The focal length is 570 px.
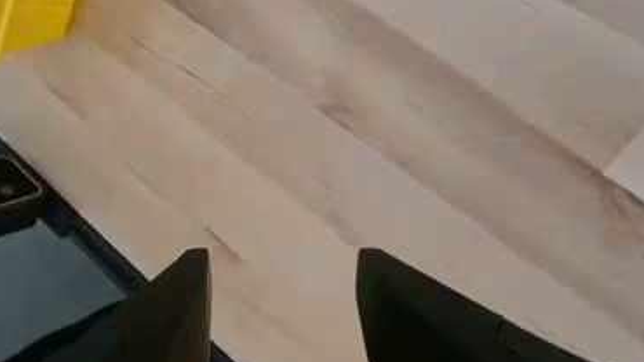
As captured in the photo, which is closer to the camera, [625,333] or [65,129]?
[625,333]

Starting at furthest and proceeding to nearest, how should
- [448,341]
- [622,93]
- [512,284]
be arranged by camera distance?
[512,284] → [622,93] → [448,341]

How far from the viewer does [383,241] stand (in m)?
0.279

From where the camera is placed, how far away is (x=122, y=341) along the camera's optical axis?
2.54 inches

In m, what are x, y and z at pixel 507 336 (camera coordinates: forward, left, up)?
(0.075, -0.023, -0.019)

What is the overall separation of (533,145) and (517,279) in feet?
0.192

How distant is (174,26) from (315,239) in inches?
5.44

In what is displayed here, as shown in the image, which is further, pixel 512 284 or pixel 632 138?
pixel 512 284

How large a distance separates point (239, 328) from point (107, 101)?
6.13 inches

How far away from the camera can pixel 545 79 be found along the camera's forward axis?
0.796 ft

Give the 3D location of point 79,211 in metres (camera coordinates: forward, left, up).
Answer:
(0.351, 0.159, -0.020)

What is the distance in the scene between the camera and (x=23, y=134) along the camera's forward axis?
360mm

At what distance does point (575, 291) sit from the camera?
252 millimetres

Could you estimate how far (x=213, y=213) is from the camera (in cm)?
31.3

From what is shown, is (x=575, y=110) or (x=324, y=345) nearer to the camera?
(x=575, y=110)

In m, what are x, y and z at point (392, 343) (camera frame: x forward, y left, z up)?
(0.091, -0.011, -0.025)

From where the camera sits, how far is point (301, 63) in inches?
10.97

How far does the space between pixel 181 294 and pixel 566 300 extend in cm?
21.4

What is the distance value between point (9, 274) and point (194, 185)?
1524 mm

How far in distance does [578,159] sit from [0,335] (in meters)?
1.812

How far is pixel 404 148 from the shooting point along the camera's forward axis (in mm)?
268

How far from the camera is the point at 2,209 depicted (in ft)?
1.041

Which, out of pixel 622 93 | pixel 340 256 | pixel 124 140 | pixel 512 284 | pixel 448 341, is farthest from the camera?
pixel 124 140
